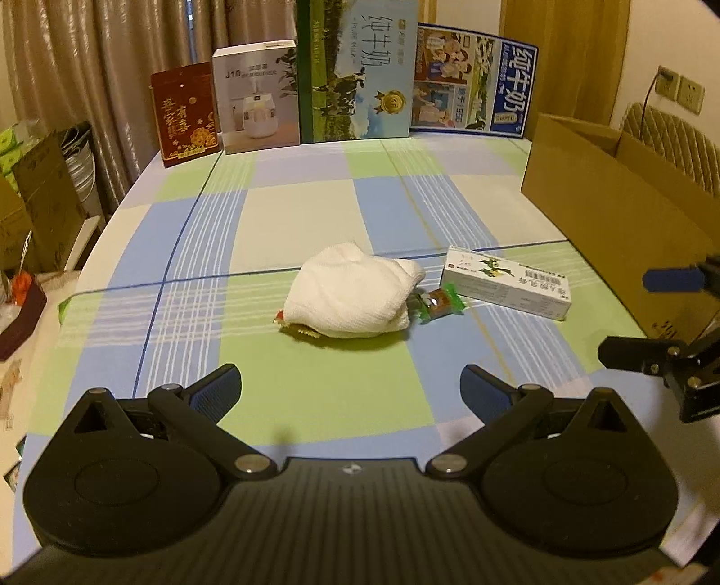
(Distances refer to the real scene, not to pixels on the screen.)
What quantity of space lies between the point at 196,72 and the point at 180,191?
0.674ft

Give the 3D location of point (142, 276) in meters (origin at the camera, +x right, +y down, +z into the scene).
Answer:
(-0.225, -0.011, 0.310)

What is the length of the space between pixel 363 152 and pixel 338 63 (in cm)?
16.1

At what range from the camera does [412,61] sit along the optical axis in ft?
1.57

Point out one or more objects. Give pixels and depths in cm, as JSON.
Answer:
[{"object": "cardboard box", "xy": [608, 212], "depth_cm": 28.7}, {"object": "worktop", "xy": [315, 212], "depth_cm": 39.3}]

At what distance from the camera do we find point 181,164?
50.5 cm

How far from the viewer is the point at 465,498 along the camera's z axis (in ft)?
0.16

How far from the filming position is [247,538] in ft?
0.13

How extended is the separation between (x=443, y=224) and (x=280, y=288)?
0.666 feet

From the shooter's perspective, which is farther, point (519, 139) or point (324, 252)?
point (519, 139)

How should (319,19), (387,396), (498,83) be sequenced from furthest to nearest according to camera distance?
(498,83) > (319,19) > (387,396)

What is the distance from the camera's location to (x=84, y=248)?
0.91 metres

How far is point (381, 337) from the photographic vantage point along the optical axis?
26.4 cm

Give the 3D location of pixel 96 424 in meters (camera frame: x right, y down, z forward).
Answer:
(-0.071, 0.038, 0.067)

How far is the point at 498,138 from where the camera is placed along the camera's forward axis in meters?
0.62

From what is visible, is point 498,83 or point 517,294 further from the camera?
point 498,83

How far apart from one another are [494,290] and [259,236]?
248 millimetres

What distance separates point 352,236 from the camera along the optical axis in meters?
0.36
